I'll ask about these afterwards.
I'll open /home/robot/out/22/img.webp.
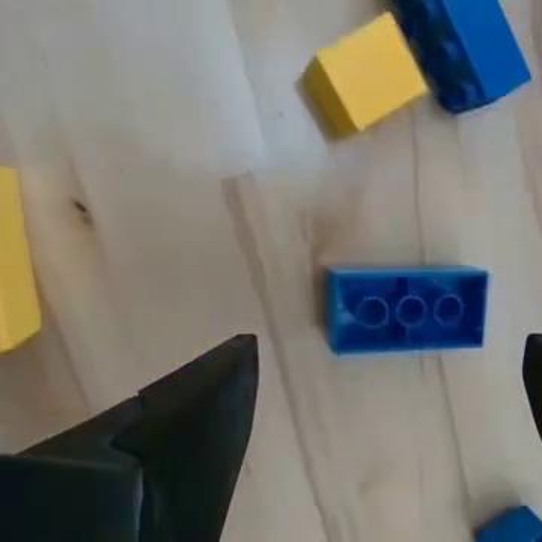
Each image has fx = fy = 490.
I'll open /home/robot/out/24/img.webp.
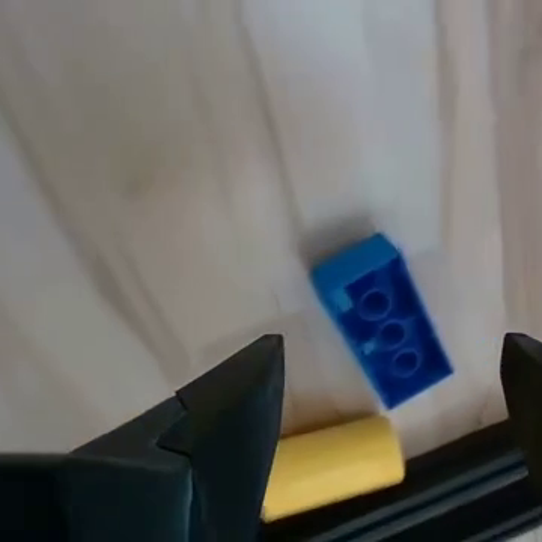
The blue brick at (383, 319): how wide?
3.2 centimetres

